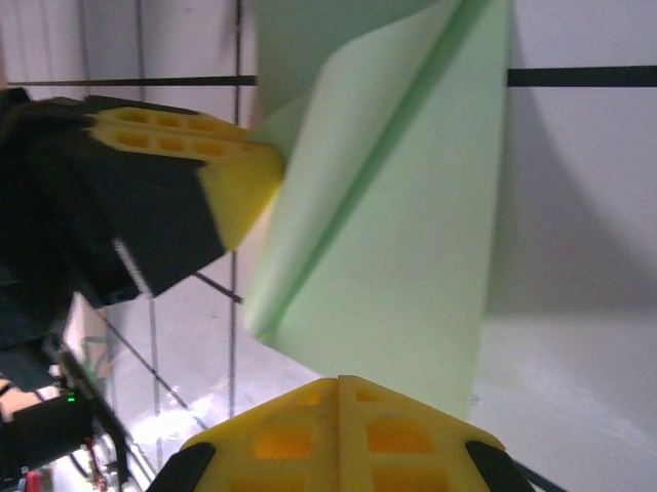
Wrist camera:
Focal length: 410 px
If you measured from the camera, would pixel (171,46) or pixel (489,137) be closer?
Options: pixel (489,137) | pixel (171,46)

pixel (489,137)

Which would the camera see as farther away: pixel (464,18) or pixel (37,115)?
Options: pixel (37,115) | pixel (464,18)

pixel (37,115)

Give me the direct distance from pixel (37,115) to pixel (171,46).
Options: 101 millimeters | 370 millimeters | 193 millimeters

101 millimeters

